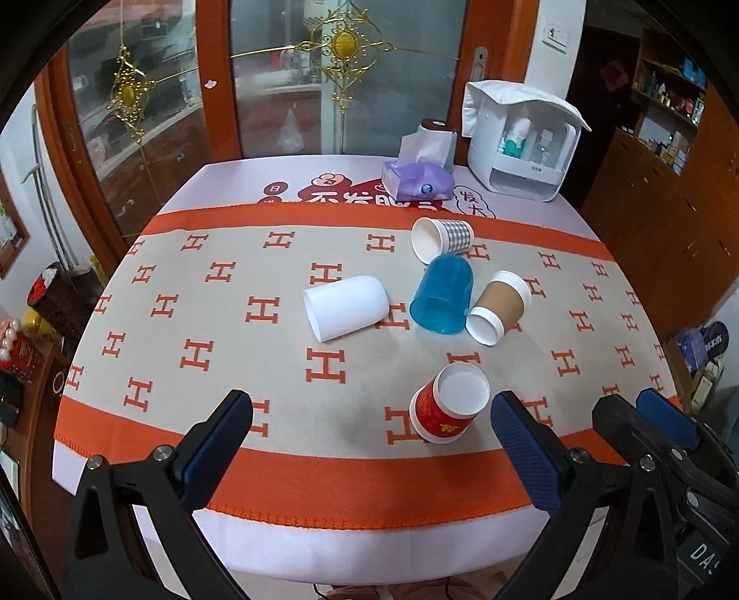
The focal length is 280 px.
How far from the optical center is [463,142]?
2.226ft

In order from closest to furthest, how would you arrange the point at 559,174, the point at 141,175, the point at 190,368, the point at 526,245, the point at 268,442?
the point at 268,442
the point at 190,368
the point at 526,245
the point at 559,174
the point at 141,175

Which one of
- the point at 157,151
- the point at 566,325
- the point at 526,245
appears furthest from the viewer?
the point at 157,151

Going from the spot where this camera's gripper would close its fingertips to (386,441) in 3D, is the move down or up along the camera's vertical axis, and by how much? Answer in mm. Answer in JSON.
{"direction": "down", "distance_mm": 102}

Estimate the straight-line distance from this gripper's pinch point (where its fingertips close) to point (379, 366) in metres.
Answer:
0.21

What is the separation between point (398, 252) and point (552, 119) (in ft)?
1.81

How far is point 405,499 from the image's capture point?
24.3 centimetres

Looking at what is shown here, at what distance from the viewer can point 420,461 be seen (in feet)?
0.88

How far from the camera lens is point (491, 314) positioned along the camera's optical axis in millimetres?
325

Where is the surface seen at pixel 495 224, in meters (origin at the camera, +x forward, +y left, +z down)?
(0.545, -0.272, -0.191)

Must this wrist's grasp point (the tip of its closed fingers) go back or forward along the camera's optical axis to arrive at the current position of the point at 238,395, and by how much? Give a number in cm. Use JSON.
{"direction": "back", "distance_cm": 2.9}

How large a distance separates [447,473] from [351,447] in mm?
108

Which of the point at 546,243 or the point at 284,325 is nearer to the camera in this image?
the point at 284,325

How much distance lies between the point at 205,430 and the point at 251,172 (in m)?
0.73

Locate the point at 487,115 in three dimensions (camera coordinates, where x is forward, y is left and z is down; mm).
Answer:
(521, -289, -480)

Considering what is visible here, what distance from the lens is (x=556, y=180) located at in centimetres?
57.5

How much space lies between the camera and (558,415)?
300 mm

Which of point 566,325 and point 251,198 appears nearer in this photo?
point 566,325

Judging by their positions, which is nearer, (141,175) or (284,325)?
(284,325)

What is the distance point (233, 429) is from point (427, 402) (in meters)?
0.20

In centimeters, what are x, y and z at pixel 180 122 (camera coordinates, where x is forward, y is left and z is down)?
(122.0, 121.0, -123.6)

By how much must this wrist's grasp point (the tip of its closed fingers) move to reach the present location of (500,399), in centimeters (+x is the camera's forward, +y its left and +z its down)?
(-2.9, -5.3, 0.0)

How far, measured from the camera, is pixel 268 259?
1.422 feet

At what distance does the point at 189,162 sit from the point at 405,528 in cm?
215.7

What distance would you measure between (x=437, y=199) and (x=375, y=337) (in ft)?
1.23

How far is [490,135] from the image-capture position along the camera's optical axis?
1.781ft

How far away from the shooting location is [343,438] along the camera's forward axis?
281 millimetres
